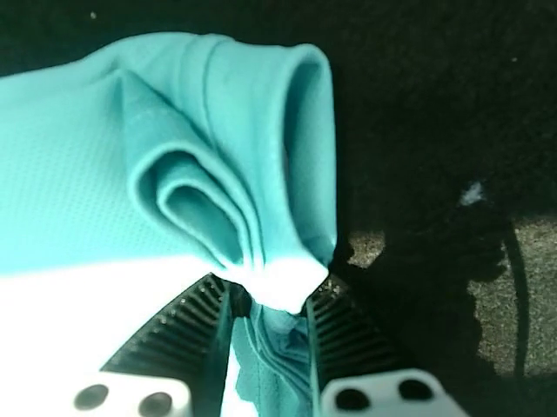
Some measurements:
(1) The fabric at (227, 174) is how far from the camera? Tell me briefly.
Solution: Looking through the camera, the fabric at (227, 174) is about 3.9 inches away.
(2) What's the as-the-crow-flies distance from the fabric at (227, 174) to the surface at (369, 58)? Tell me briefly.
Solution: The distance from the fabric at (227, 174) to the surface at (369, 58) is 1.8 inches.
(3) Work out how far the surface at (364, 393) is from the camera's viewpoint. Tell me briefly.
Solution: In this image, the depth of the surface at (364, 393) is roughly 3.0 inches.
